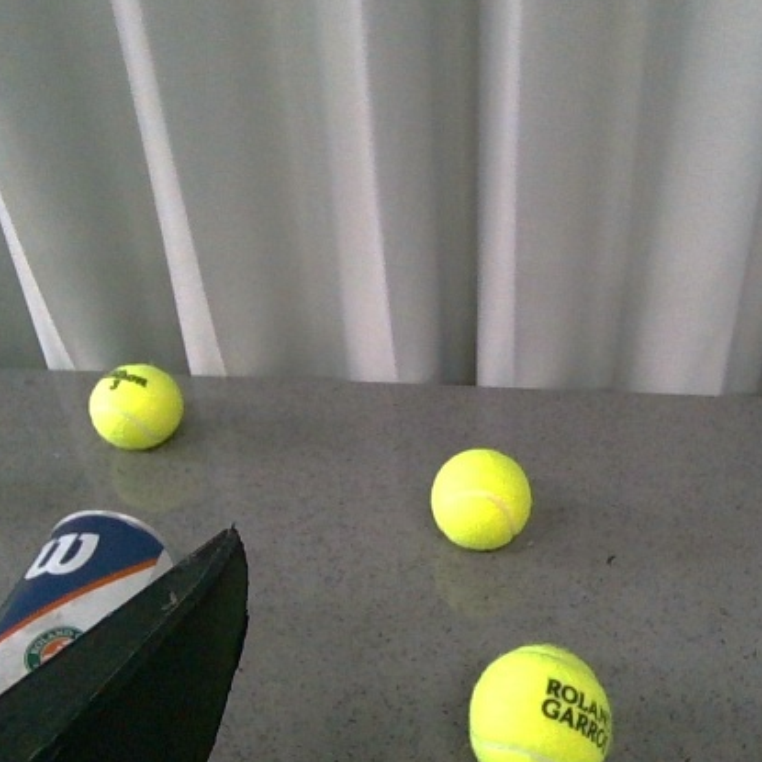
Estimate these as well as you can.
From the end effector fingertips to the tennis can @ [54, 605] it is 34.4 centimetres.
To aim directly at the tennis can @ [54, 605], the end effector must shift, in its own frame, down.
